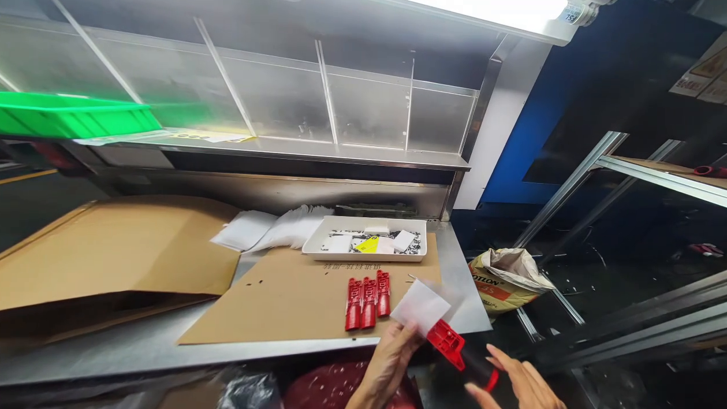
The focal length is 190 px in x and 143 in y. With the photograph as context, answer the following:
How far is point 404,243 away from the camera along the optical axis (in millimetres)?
691

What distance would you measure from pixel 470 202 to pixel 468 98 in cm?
52.5

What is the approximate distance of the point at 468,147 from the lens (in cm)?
55.1

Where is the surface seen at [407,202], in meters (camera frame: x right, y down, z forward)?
(0.183, -0.011, 0.797)

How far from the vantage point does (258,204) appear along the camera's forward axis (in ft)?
3.095

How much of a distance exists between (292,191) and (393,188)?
0.396 meters

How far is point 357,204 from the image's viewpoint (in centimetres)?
84.9

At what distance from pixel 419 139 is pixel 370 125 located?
157mm

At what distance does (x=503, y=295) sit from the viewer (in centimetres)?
83.4

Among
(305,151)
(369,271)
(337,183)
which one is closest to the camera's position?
(369,271)

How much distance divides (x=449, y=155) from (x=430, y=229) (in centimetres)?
43.0

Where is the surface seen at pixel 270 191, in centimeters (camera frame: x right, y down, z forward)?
(-32.7, -6.8, 90.8)

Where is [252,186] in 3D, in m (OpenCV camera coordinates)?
(-0.378, -0.090, 0.899)

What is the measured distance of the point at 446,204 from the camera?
0.780 metres

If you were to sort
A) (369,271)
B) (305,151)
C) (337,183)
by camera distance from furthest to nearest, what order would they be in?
(337,183), (305,151), (369,271)

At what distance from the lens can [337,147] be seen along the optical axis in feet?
2.207

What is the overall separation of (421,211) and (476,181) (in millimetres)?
322

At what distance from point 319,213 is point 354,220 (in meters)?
0.131

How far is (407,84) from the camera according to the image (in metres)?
0.494

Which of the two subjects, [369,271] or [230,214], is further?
[230,214]

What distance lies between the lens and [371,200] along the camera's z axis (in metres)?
0.812

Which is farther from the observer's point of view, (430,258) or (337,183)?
(337,183)
